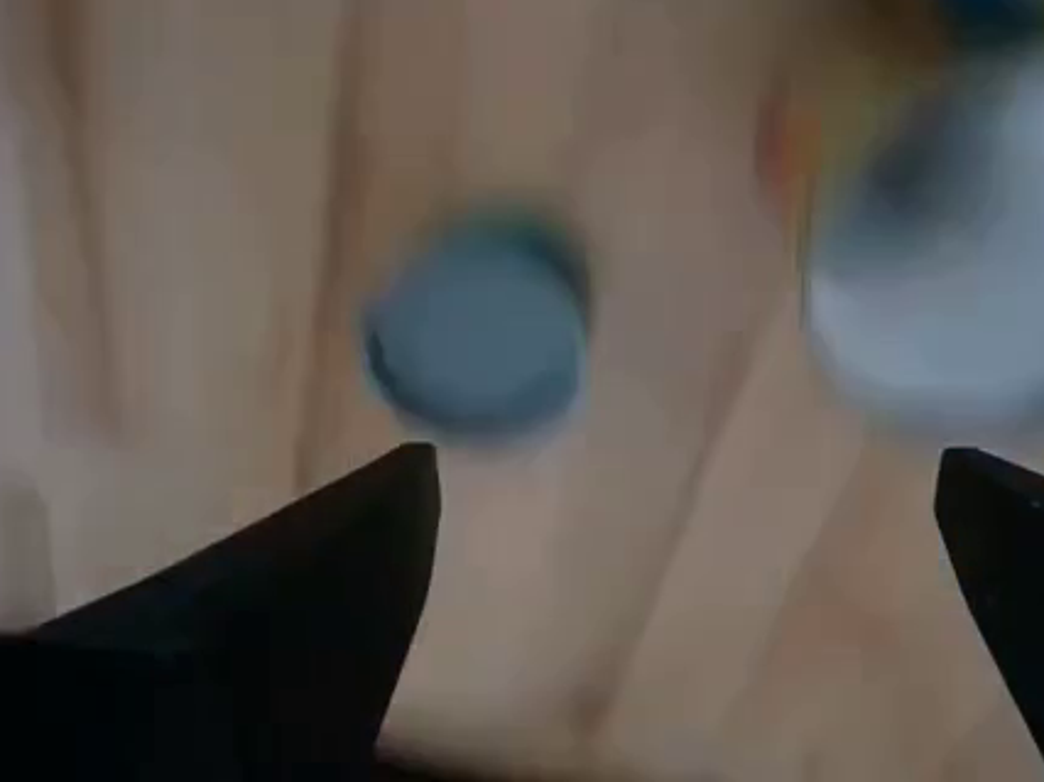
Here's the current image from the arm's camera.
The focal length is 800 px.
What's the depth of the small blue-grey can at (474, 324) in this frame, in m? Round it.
0.22 m
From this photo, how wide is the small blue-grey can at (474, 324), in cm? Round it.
6 cm
